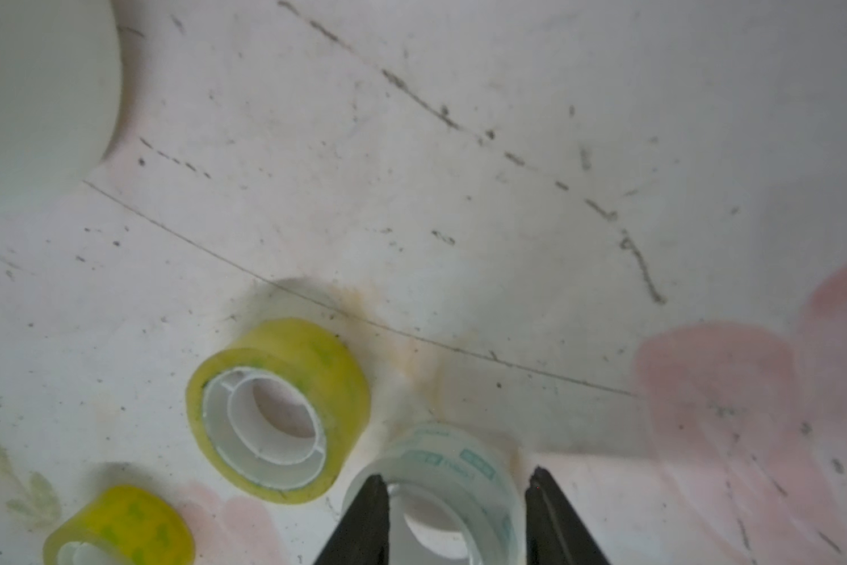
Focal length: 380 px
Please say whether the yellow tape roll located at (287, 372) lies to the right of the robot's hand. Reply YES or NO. NO
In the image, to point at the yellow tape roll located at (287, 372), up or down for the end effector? up
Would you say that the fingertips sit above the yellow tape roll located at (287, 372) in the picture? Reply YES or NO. NO
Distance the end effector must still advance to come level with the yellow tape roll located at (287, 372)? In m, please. 0.011m
